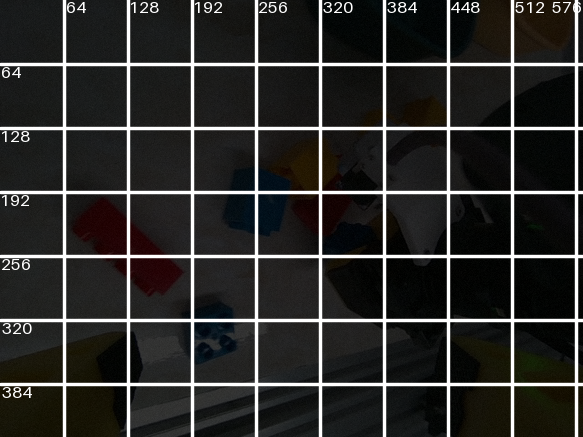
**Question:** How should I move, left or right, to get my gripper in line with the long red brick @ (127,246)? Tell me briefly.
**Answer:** My answer: left.

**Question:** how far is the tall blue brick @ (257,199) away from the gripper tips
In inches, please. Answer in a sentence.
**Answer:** It's 6.2 in.

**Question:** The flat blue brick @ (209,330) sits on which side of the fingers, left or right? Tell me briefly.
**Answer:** Left, that's it.

